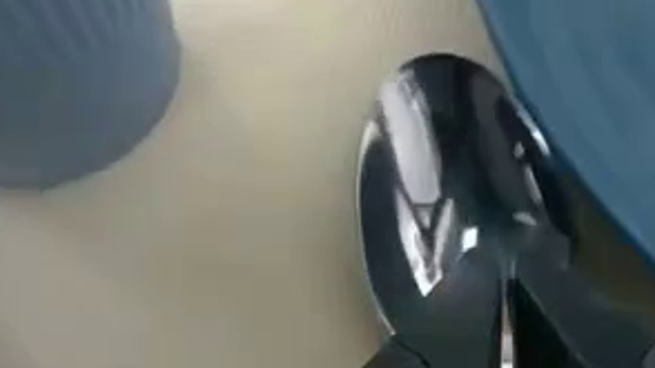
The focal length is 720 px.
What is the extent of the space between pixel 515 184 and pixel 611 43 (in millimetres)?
58

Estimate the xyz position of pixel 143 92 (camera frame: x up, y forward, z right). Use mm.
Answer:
(18, 147, -35)

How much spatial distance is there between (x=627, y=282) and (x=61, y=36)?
114 mm

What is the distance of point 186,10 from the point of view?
17.1 centimetres

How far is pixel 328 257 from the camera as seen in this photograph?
0.145m

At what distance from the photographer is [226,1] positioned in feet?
0.564

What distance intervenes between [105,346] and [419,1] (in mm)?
101

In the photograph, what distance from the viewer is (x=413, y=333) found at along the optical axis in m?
0.076

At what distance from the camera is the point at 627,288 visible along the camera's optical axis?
142 mm

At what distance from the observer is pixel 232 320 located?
14.1 centimetres

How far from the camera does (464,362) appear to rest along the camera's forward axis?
0.068m

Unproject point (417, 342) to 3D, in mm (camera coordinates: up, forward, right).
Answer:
(-16, 73, 9)

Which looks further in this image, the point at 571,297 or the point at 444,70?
the point at 444,70

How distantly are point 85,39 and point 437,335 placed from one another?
7.9cm

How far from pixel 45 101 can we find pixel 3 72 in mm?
13

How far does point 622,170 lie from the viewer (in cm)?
13.9

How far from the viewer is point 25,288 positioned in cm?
14.6

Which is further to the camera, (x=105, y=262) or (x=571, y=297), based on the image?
(x=105, y=262)

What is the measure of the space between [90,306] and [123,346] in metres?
0.010

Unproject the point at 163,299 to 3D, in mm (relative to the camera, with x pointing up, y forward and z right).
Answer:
(-22, 143, -30)

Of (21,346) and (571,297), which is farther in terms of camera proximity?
(21,346)
